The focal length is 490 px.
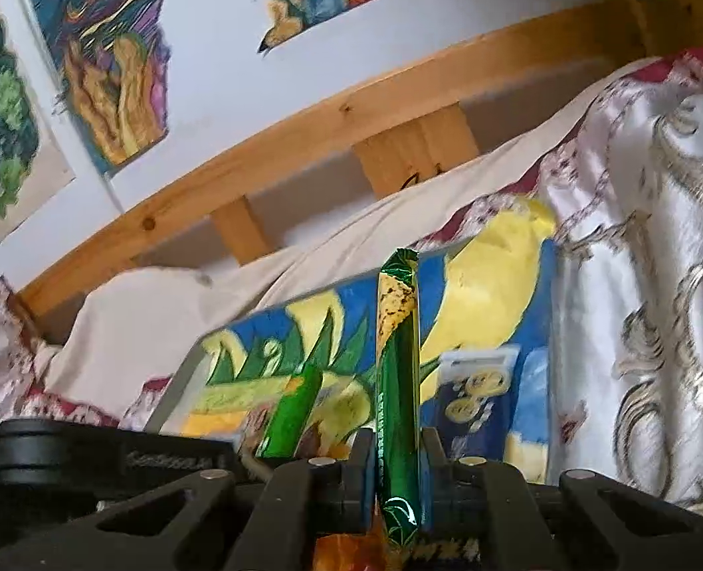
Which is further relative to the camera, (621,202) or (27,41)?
(27,41)

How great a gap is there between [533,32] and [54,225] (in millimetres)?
705

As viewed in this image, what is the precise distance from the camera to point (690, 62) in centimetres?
26.0

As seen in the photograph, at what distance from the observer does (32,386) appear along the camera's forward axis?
1.792ft

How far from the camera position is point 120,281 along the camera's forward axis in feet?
1.869

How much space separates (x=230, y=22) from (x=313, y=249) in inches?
11.81

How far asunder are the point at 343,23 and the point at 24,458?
518mm

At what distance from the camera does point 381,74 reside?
0.470 m

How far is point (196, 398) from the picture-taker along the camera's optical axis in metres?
0.450

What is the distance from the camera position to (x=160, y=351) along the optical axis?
512 millimetres

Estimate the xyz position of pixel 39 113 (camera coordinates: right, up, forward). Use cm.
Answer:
(-46.3, 25.8, 59.7)

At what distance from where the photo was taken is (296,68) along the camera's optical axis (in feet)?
1.739

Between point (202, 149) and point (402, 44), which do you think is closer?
point (402, 44)

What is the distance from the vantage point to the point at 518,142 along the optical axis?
40.3cm

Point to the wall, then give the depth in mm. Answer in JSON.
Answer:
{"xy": [220, 46], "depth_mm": 530}

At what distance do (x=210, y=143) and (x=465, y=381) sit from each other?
1.533 ft

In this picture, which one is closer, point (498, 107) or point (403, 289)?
point (403, 289)

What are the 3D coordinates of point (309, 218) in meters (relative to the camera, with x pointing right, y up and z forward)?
(-0.048, 0.075, 0.558)
